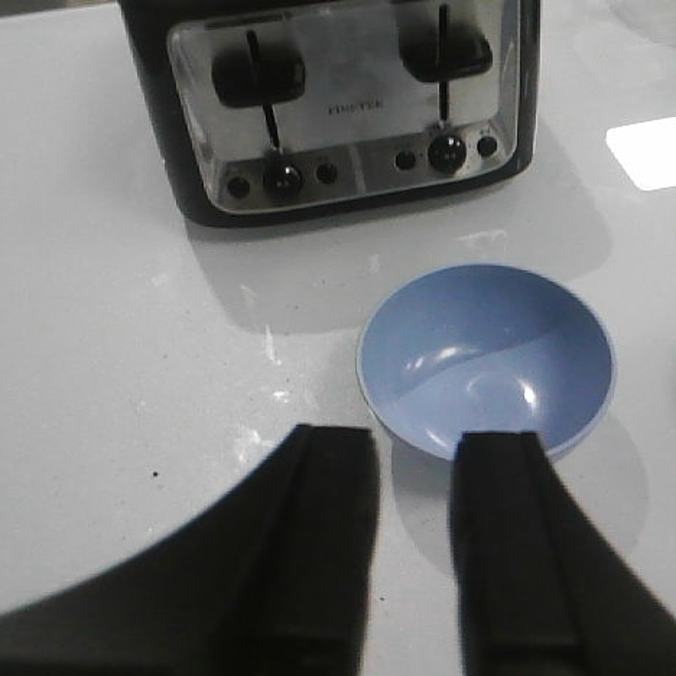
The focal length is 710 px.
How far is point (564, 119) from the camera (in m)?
0.602
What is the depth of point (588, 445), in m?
0.397
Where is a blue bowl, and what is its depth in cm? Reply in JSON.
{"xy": [475, 347], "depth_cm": 42.8}
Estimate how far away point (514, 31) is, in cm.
44.4
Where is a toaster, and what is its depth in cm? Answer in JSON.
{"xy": [296, 109], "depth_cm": 45.1}
